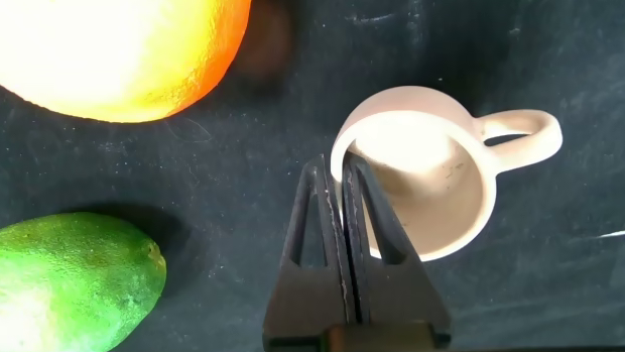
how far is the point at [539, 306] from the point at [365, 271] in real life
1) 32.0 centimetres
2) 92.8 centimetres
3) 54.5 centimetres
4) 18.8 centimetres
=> 4
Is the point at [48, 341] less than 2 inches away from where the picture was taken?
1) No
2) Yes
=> 1
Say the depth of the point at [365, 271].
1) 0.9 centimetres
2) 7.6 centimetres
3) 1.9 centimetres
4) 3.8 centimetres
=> 2
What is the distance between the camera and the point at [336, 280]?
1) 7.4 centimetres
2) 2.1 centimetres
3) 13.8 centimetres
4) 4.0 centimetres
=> 1
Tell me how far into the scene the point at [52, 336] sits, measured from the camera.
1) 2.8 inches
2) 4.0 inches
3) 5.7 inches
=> 2
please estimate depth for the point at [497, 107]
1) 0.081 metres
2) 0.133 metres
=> 2
